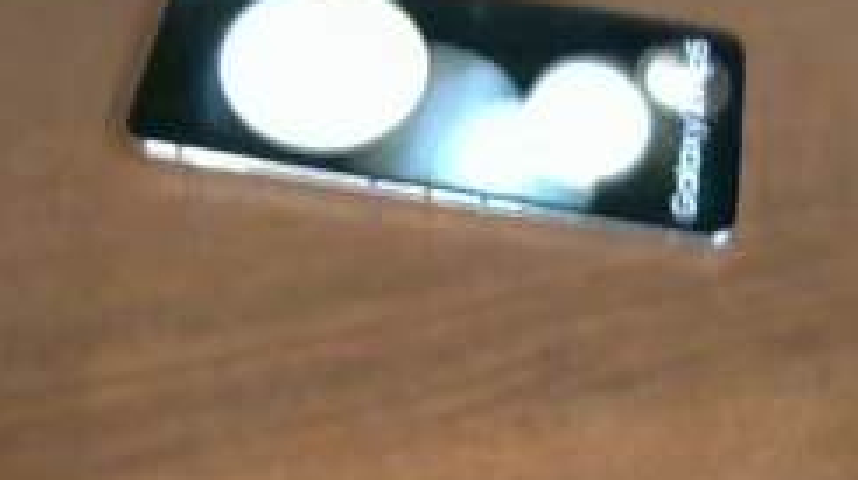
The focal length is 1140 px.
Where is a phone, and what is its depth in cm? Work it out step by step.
Location: (365, 78)
Endpoints: (153, 46), (741, 138)
Size in pixels = sqrt((741 - 153)**2 + (138 - 46)**2) = 595 px
Real size ~ 16.6 cm
Distance = focal length * real size / size in pixels = 1140 * 16.6 / 595 = 31.8 cm
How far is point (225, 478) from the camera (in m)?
0.271
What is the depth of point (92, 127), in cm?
30.9
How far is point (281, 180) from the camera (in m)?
0.308
